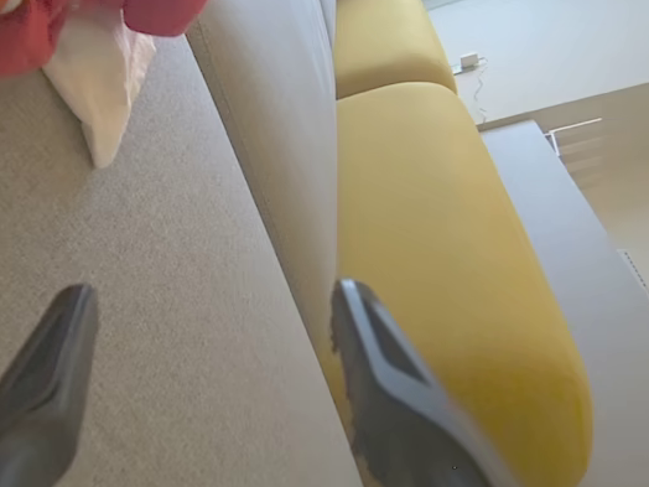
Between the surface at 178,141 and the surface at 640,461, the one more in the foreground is the surface at 178,141.
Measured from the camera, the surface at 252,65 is 694 mm away.
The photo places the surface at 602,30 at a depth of 2488 mm.
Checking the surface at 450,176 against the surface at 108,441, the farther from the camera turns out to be the surface at 450,176.
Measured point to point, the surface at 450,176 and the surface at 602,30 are 1561 mm apart.
